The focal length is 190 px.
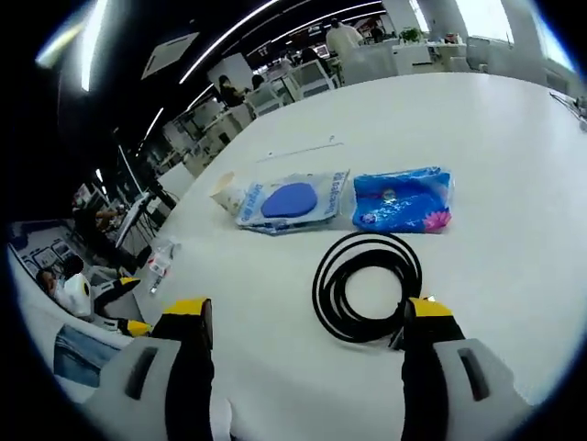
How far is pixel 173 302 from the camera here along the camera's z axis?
1.048 ft

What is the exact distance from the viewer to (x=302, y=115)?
720 mm

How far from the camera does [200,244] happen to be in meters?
0.412

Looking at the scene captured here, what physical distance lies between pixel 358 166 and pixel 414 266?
220mm

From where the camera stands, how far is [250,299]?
0.249 m

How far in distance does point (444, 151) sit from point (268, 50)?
3.746m

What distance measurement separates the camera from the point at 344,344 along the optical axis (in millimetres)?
160

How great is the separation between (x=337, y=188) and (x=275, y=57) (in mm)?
3708

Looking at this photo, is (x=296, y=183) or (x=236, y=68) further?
(x=236, y=68)

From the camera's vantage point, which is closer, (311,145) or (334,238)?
(334,238)

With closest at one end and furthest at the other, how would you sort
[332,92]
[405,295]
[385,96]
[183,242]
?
[405,295] < [183,242] < [385,96] < [332,92]

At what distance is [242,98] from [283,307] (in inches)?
152.10

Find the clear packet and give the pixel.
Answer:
(289,198)

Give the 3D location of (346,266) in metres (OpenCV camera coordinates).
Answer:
(0.049, 0.060, 0.212)

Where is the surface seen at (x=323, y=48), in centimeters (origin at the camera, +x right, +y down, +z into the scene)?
(33.2, -281.6, 237.2)

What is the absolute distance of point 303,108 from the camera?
2.574 ft

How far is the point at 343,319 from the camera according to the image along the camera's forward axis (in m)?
0.170

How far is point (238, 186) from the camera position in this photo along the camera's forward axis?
0.365 metres
